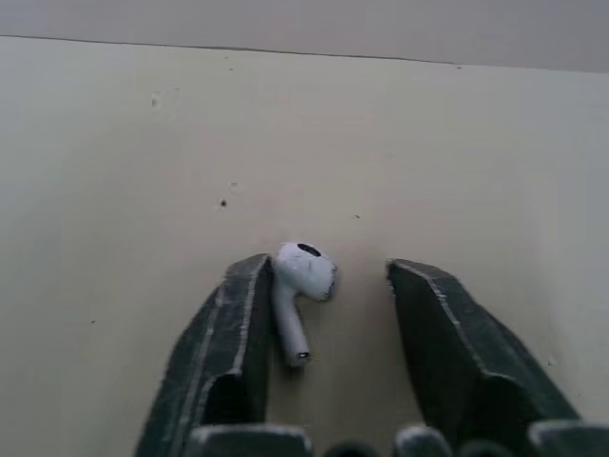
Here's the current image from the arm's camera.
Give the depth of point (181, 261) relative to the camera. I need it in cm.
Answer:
10.0 centimeters or so.
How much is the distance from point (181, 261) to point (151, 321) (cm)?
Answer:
Around 1.8 centimeters, point to point.
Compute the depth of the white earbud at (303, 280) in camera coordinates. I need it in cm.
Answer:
Depth: 9.0 centimeters.
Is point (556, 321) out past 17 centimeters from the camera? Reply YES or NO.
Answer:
NO
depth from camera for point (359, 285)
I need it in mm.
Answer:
Close to 99 millimeters.
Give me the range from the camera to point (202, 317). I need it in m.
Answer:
0.070 meters from the camera.
